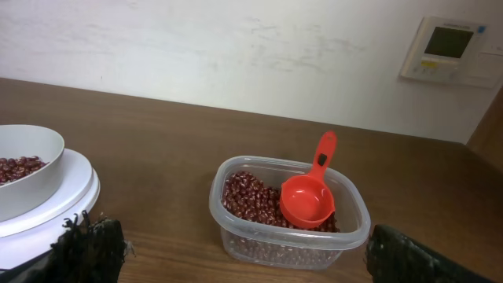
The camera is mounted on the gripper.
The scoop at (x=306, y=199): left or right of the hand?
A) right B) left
A) right

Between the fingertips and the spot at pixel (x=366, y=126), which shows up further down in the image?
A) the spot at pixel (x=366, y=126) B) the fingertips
B) the fingertips

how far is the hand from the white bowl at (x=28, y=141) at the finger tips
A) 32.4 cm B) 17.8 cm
A) 32.4 cm

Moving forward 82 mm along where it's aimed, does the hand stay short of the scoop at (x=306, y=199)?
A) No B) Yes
B) Yes

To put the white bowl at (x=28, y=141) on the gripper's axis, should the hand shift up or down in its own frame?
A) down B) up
A) down

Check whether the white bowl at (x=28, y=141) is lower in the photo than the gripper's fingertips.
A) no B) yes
A) no

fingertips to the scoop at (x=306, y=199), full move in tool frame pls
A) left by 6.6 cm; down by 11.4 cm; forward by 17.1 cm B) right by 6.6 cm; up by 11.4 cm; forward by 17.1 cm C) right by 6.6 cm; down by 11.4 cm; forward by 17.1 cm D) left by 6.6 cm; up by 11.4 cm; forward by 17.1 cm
C) right by 6.6 cm; down by 11.4 cm; forward by 17.1 cm

